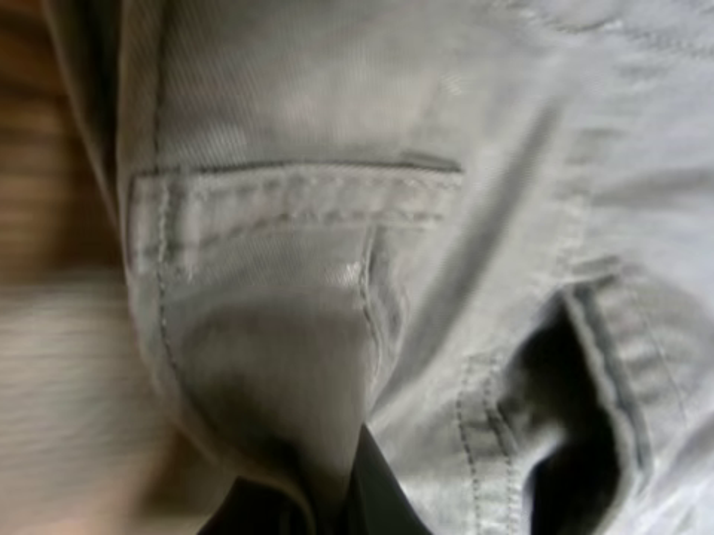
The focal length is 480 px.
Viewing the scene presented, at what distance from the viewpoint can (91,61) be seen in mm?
63

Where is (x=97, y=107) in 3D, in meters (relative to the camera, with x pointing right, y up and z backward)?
(-0.037, 0.023, -0.066)

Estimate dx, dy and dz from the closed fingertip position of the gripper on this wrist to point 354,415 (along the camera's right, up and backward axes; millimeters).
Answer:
(8, 5, -1)

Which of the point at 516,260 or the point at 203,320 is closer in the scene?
the point at 203,320

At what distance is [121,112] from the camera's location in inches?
2.63

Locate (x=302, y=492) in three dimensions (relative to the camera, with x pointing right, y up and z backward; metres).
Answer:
(-0.008, -0.033, -0.070)

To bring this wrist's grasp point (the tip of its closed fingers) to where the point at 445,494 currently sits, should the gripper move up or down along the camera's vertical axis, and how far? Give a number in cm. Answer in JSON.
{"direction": "down", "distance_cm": 2.9}

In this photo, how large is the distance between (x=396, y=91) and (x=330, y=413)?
0.06 m

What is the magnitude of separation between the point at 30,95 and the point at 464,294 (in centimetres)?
9.7

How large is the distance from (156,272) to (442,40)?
65 millimetres

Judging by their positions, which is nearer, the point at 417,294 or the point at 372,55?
the point at 372,55

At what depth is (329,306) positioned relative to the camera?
0.10 meters

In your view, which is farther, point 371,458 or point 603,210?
point 603,210

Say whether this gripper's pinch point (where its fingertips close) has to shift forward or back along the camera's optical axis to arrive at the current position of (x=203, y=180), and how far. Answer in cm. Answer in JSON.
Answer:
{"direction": "back", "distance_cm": 1.9}

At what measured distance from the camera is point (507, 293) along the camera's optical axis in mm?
129

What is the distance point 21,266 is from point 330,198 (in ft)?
0.17

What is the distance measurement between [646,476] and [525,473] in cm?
8.0

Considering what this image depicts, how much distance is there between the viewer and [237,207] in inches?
3.19

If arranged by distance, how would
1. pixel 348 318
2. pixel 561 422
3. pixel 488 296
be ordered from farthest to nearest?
1. pixel 561 422
2. pixel 488 296
3. pixel 348 318

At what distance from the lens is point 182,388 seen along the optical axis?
0.283ft

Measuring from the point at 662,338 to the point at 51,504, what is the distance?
0.624ft

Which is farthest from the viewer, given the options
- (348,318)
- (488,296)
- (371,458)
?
(488,296)

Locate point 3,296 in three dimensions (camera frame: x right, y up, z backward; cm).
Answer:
(-5.7, -0.5, -7.3)

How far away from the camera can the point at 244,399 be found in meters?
0.09

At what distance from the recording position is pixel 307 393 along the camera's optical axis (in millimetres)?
93

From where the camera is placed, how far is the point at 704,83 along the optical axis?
0.13 m

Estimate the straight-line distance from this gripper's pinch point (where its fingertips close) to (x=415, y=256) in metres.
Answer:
0.04
